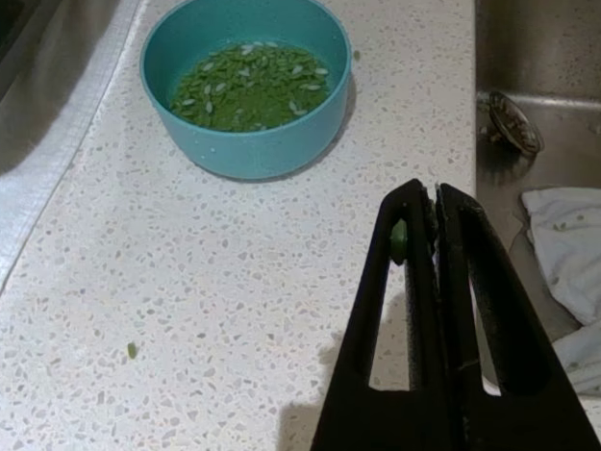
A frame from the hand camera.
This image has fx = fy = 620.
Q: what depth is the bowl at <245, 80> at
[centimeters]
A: 35.6 centimeters
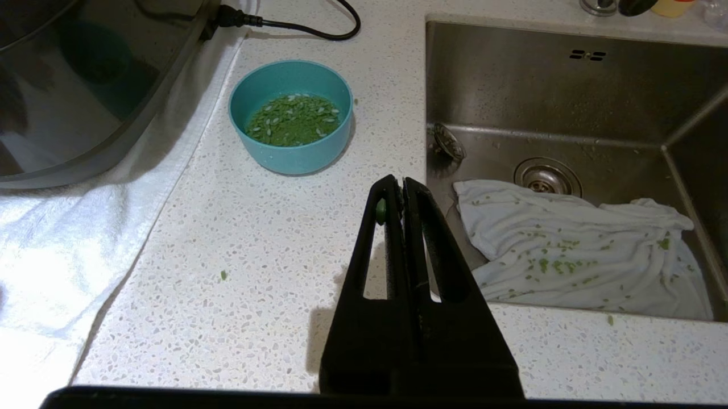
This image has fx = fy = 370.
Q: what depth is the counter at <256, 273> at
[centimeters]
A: 28.3 centimeters
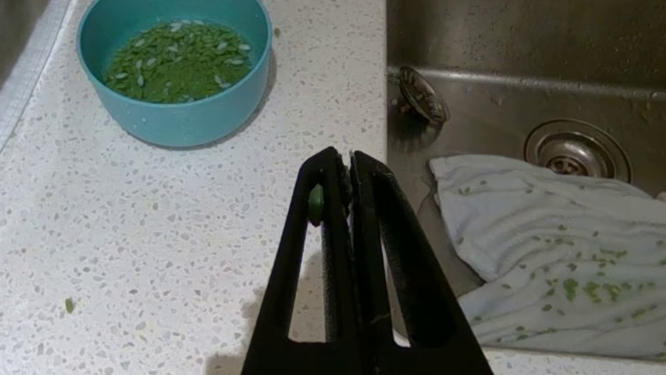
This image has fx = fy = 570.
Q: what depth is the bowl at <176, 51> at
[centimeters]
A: 34.5 centimeters
